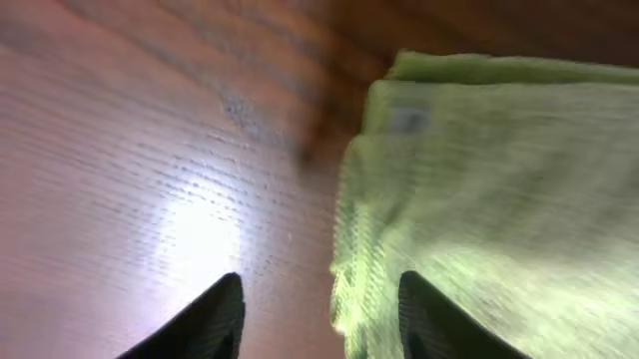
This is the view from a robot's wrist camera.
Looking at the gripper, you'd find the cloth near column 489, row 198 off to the right in this shot.
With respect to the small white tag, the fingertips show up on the left side of the frame.
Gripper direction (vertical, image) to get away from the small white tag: down.
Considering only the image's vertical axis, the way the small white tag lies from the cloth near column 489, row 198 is up.
